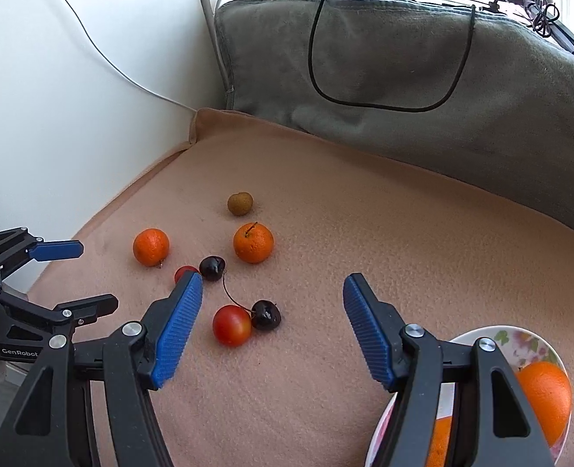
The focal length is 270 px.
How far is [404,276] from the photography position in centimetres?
22.0

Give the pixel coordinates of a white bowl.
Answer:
(505, 336)

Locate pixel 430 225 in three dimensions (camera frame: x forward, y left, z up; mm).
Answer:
(245, -145, 5)

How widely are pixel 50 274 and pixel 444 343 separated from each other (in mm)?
424

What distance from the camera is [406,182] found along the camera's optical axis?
28.0cm

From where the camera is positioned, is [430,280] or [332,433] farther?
[430,280]

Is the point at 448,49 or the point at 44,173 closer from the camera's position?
the point at 448,49

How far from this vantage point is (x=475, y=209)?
24.0cm

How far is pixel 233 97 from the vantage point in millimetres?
375

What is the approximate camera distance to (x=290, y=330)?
207 millimetres

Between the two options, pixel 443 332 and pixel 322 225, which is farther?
pixel 322 225

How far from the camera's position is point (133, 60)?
0.259 metres

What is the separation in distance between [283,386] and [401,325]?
0.132 m

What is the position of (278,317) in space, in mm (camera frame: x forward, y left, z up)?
(208, 6, -67)

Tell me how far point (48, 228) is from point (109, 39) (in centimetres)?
26.3

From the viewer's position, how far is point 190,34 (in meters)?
0.303

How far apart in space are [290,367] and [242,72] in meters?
0.383

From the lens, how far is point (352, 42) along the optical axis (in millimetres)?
214
